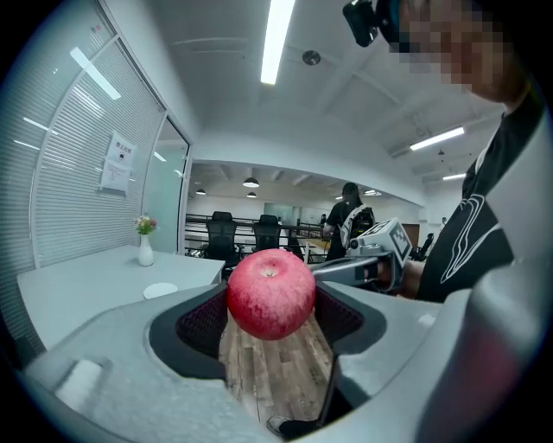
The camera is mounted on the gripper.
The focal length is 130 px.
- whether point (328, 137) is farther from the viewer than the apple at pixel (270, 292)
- yep
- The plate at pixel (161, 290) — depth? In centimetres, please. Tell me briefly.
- The depth of the plate at pixel (161, 290) is 43.8 cm.
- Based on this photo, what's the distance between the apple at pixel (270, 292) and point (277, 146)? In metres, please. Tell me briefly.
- Taking depth into account, the apple at pixel (270, 292) and point (277, 146) are 2.943 m apart.
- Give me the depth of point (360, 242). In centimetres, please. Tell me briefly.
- The camera is separated from point (360, 242) by 21.6 cm.
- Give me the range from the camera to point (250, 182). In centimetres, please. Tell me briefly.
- From where the picture was taken, point (250, 182) is about 394.2 cm away.
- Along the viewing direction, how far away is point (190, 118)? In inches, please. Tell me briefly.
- The estimated depth of point (190, 118) from the camera is 68.0 in.
